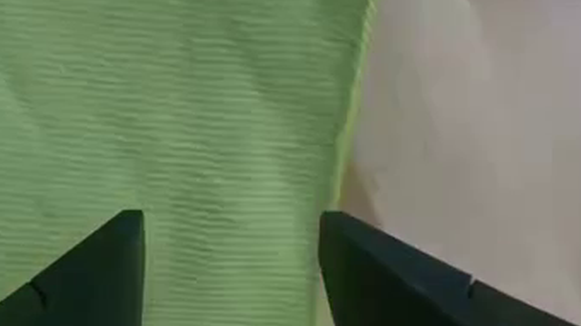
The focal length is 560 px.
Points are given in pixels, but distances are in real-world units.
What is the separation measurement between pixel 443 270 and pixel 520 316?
1.4 centimetres

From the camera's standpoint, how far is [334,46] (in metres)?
0.142

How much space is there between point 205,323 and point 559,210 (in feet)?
0.337

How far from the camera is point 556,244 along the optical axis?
16.9cm

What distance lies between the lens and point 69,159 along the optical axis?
134 mm

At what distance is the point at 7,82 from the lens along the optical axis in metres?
0.130

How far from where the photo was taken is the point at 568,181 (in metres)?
0.168

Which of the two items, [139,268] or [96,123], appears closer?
[139,268]

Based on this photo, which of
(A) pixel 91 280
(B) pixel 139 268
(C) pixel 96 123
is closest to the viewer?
(A) pixel 91 280

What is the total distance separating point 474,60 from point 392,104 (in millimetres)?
25

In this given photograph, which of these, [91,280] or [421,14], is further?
[421,14]

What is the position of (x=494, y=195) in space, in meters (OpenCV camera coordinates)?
(0.055, 0.009, 0.163)

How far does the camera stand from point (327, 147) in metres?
0.146

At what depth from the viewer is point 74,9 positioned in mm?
130

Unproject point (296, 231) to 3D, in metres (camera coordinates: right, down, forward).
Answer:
(0.001, 0.018, 0.146)

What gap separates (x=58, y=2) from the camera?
130 millimetres

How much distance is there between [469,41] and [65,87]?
10.7 cm

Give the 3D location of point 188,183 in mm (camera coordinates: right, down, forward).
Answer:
(-26, 5, 139)

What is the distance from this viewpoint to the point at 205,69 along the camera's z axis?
13.9 cm

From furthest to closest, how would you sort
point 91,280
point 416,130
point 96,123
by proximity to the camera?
point 416,130
point 96,123
point 91,280

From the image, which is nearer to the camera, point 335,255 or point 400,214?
point 335,255

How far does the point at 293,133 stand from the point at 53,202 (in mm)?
64
